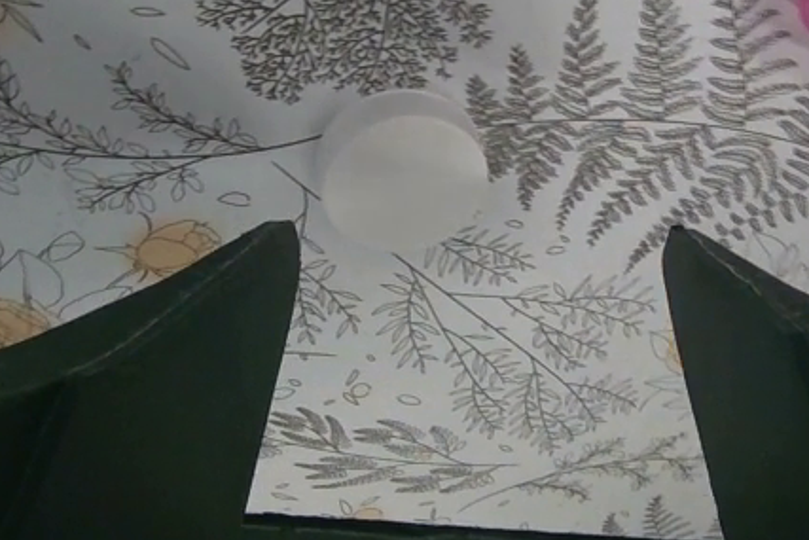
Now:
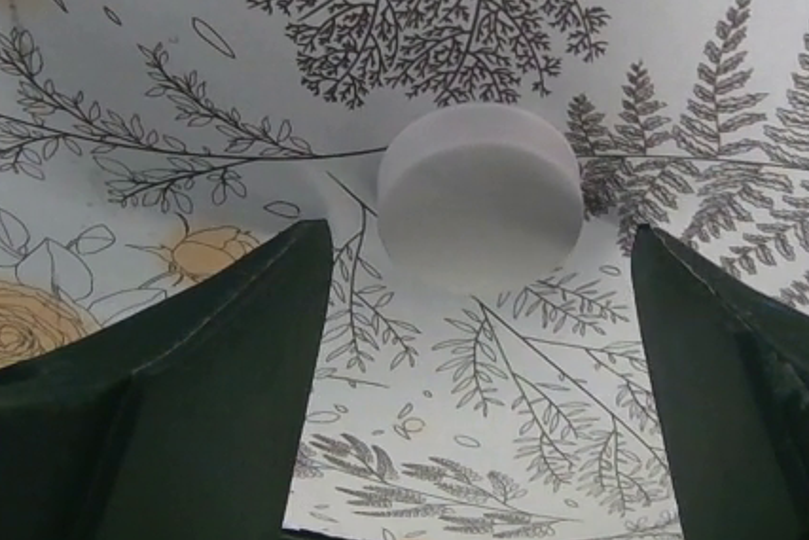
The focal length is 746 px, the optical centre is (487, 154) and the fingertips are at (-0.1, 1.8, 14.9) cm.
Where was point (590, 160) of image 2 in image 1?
[488, 129]
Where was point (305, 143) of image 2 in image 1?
[252, 137]
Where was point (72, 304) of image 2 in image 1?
[43, 311]
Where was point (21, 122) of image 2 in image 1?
out of view
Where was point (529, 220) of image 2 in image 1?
[445, 187]
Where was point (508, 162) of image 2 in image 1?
[423, 137]
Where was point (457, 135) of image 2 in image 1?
[379, 119]
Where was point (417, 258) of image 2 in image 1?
[355, 232]
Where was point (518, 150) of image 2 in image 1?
[430, 127]
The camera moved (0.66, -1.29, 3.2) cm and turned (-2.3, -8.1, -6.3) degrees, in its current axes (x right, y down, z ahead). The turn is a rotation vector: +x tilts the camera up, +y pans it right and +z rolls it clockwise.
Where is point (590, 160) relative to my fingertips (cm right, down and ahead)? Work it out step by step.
Match in image 1: (488, 129)
Lens distortion: small
Without the rotation = (488, 129) rotated by (2.3, 8.1, 6.3) degrees = (599, 105)
Disparity in y = 105 - 160 = -55 px
Pixels from centre = 105 - 154 = -49 px
Depth = (focal length × move down - pixels from centre × move ahead) / disparity = (746 × (-1.29) - (-49) × 3.2) / (-55) = (-962.34 - (-156.8)) / (-55) = -805.54 / (-55) = 14.6 cm
Right of the camera = (x - centre x) × depth / focal length = (590 - 487) × 14.6 / 746 = 2.0 cm
Down from the camera = (y - centre y) × depth / focal length = (160 - 154) × 14.6 / 746 = 0.1 cm
From the fingertips = (right, down, depth) - fingertips = (2.0, 0.1, 14.6) - (-0.1, 1.8, 14.9) = (2.1, -1.7, -0.3) cm
Would closing now pinch that exact spot? maybe
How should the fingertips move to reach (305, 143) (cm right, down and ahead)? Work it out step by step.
Match in image 1: (252, 137)
Lens distortion: small
Without the rotation = (252, 137) rotated by (2.3, 8.1, 6.3) degrees = (368, 89)
Disparity in x = 368 - 305 = 63 px
Pixels from centre = 368 - 487 = -119 px
Depth = (focal length × move right - pixels from centre × move ahead) / disparity = (746 × 0.66 - (-119) × 3.2) / 63 = (492.36 - (-380.8)) / 63 = 873.16 / 63 = 13.9 cm
Right of the camera = (x - centre x) × depth / focal length = (305 - 487) × 13.9 / 746 = -3.4 cm
Down from the camera = (y - centre y) × depth / focal length = (143 - 154) × 13.9 / 746 = -0.2 cm
From the fingertips = (right, down, depth) - fingertips = (-3.4, -0.2, 13.9) - (-0.1, 1.8, 14.9) = (-3.3, -2.0, -1.0) cm
Would closing now pinch that exact spot? no
